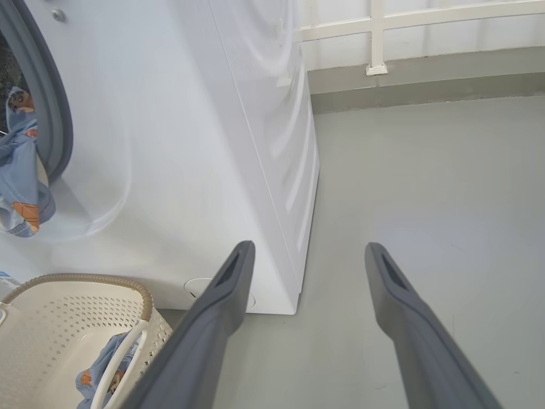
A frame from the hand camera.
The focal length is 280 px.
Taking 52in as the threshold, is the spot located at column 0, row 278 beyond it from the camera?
no
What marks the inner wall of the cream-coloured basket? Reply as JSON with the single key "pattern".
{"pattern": "rows of small holes"}
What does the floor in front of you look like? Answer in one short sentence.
The floor is smooth, plain and grey.
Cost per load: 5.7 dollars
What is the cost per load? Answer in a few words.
5.7 dollars
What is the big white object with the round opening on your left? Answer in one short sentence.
It is a front-loading laundry machine.
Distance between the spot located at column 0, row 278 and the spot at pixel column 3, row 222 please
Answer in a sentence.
They're about 13in apart.
